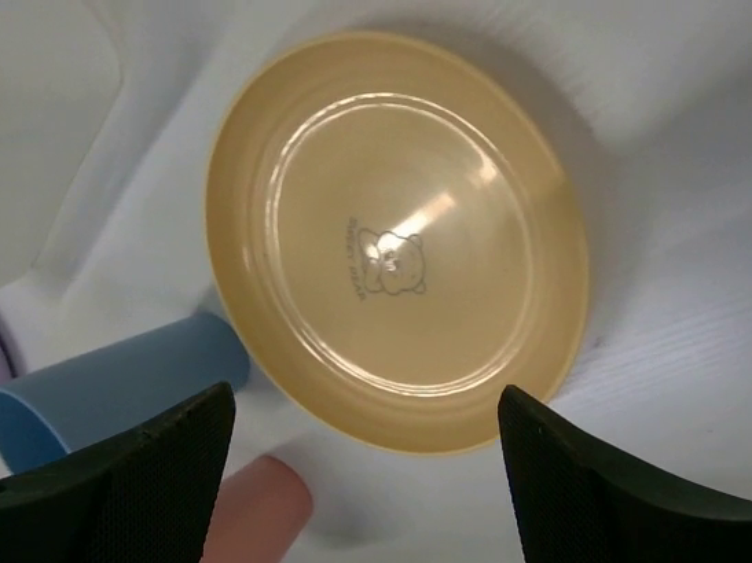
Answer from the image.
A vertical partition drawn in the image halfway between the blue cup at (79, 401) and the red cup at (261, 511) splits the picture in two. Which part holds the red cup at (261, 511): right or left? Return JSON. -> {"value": "right"}
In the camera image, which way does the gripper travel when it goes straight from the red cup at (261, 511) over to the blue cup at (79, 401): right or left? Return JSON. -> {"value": "left"}
